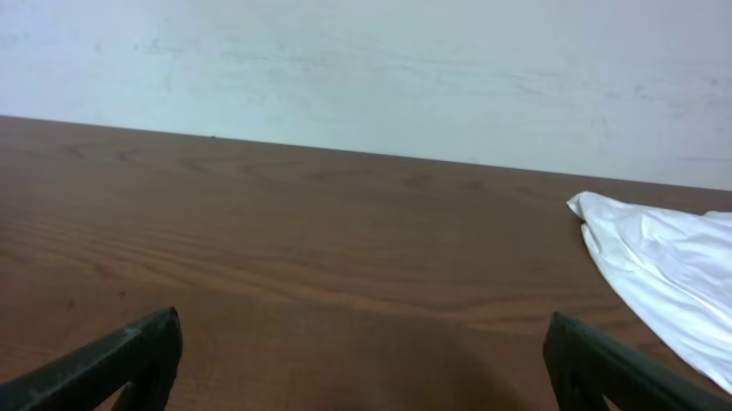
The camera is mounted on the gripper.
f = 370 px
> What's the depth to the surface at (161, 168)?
0.530m
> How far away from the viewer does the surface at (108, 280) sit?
0.335m
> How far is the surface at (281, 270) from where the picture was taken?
0.362m
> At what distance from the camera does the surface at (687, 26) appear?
0.479m
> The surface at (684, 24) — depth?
0.478m
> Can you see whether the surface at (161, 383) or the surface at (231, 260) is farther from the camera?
the surface at (231, 260)
